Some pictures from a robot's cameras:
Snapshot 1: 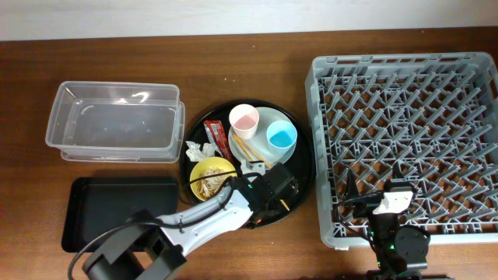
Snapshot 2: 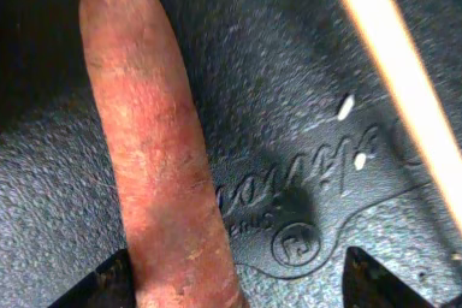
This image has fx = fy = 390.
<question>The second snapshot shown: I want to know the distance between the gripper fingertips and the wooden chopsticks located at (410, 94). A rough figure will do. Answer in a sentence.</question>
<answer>The distance from the fingertips to the wooden chopsticks located at (410, 94) is 2 in.</answer>
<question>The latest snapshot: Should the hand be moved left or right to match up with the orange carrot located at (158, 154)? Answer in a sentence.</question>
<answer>Relative to my fingers, the orange carrot located at (158, 154) is on my left.</answer>
